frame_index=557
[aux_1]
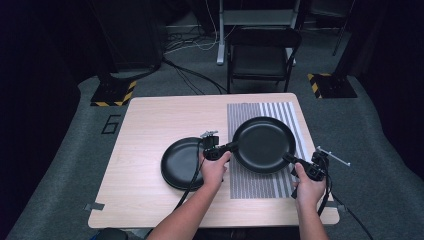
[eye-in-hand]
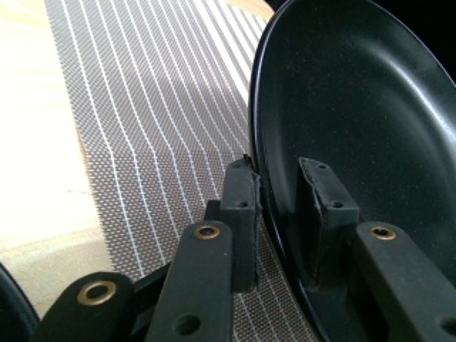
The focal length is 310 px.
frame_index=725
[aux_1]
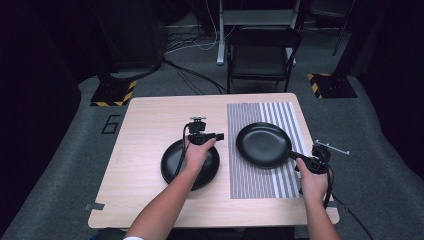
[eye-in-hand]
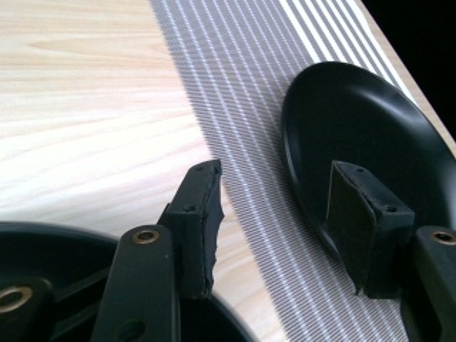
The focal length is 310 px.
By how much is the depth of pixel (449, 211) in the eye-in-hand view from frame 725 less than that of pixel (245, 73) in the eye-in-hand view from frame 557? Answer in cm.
6.6 centimetres
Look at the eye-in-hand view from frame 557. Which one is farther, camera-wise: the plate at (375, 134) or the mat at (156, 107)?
The mat
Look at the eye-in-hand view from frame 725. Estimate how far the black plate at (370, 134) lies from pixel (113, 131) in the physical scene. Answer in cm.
~21.6 centimetres
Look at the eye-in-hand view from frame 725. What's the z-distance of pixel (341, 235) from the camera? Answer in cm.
~9.1 centimetres
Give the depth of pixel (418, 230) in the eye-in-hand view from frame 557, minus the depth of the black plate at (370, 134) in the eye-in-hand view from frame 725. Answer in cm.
-9.5 centimetres
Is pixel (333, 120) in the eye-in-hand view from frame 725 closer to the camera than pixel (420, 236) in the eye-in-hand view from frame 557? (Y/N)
N
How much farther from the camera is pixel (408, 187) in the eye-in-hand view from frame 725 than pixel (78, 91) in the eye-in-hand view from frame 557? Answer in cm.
7.2 centimetres
